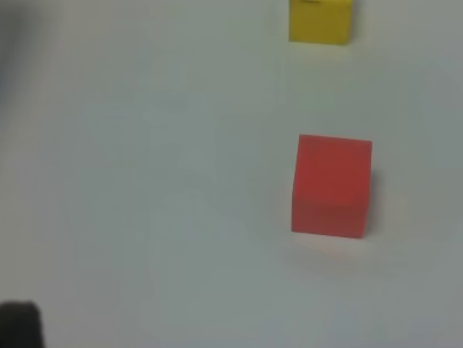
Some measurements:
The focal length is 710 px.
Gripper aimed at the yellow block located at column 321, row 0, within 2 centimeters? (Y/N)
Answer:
N
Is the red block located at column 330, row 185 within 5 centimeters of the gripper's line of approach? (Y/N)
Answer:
N
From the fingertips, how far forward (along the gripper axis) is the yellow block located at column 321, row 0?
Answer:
Something like 35.2 centimeters.
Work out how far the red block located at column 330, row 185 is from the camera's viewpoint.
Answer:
It's 37.1 centimeters away.
